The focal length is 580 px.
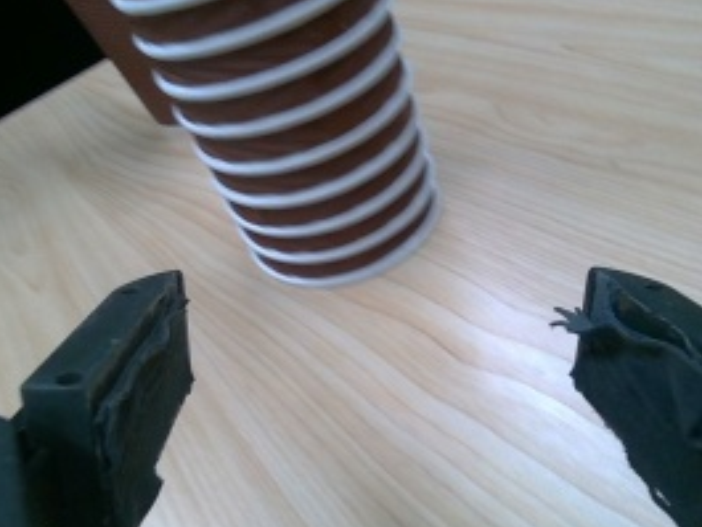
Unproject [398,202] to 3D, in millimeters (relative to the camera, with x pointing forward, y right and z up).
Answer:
(221, 18, 23)

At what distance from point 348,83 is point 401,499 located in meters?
0.126

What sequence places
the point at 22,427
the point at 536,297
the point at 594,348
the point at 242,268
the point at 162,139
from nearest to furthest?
the point at 22,427 → the point at 594,348 → the point at 536,297 → the point at 242,268 → the point at 162,139

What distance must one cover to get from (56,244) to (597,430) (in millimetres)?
293

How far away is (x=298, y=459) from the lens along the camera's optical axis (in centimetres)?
18.0

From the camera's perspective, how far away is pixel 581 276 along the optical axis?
7.91 inches

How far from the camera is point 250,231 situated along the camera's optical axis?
23.5cm

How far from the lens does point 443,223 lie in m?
0.241

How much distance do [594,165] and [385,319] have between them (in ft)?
0.362

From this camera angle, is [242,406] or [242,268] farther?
[242,268]

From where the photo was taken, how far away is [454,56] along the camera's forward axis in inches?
13.63

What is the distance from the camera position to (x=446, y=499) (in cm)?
15.8

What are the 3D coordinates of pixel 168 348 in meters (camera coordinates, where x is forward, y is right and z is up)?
(0.088, -0.028, -0.013)

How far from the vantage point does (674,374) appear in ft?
0.252

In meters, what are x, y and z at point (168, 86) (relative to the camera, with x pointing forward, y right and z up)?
(0.191, -0.061, 0.060)

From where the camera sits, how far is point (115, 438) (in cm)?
6.9

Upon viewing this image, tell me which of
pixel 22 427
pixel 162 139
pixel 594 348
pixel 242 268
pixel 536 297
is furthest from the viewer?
pixel 162 139

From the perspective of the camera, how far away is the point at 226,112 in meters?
0.186

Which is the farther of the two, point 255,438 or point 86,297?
point 86,297

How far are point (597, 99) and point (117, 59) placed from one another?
285 millimetres

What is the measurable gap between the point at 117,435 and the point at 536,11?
0.367m

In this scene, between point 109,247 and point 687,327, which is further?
point 109,247

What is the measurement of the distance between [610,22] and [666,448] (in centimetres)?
30.7
